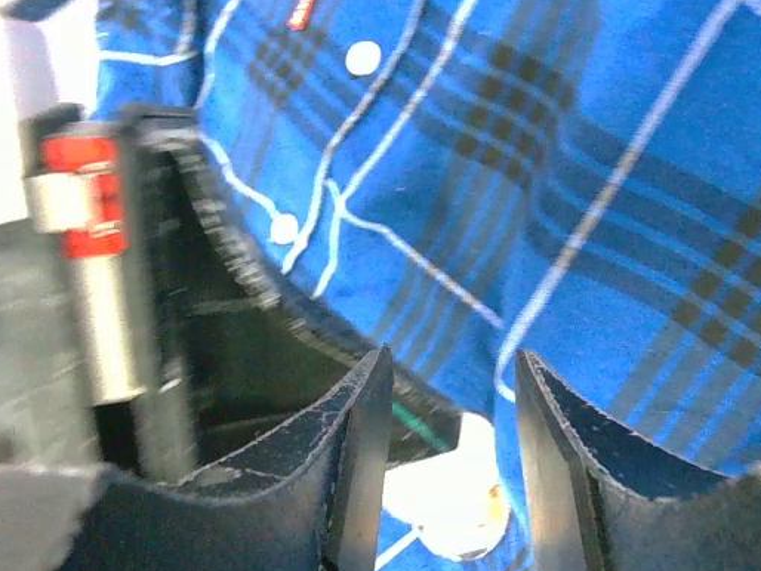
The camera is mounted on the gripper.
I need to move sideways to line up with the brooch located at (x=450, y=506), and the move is 2 millimetres left.
